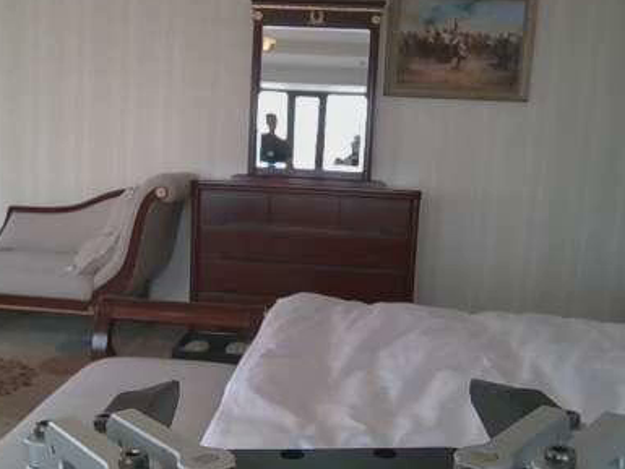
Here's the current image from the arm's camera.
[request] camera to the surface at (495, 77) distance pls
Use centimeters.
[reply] 358.1 cm.
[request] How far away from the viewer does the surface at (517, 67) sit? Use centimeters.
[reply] 357.1 cm.
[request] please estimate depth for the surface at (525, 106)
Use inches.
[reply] 141.9 in.
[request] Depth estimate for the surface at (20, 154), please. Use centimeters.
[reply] 366.4 cm.
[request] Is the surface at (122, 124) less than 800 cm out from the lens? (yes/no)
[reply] Yes.
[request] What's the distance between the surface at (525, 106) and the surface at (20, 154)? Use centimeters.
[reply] 288.9 cm.
